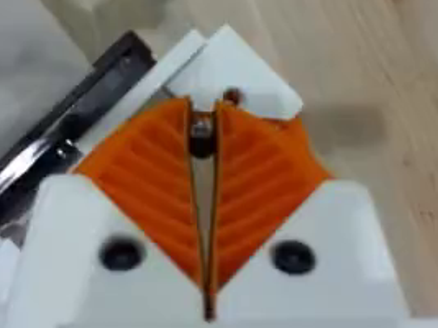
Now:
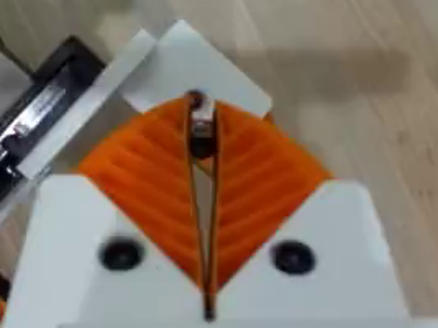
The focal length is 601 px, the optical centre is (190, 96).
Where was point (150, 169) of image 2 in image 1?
on the gripper
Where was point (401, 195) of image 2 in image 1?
[404, 215]
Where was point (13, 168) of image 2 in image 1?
[72, 144]
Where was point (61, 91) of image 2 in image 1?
[117, 80]
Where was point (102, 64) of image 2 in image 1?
[153, 61]
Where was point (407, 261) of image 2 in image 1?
[408, 279]
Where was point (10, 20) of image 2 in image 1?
hidden
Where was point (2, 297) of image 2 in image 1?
hidden
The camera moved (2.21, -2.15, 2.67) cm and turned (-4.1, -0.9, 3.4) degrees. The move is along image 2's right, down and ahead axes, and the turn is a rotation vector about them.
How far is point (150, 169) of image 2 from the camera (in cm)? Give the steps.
Match in image 1: it moves with the camera, so can't triangulate
Depth ≈ 14.5 cm
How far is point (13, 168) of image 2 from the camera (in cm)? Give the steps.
Match in image 1: (72, 144)
Lens distortion: small
Without the rotation = (72, 144) rotated by (4.1, 0.9, -3.4) degrees = (84, 107)
Disparity in x = 84 − 13 = 71 px
Pixels from centre = 84 − 190 = -106 px
Depth = (focal length × move right − pixels from centre × move ahead) / disparity = (601 × 2.21 − (-106) × 2.67) / 71 = (1328.21 − (-283.02)) / 71 = 1611.23 / 71 = 22.7 cm
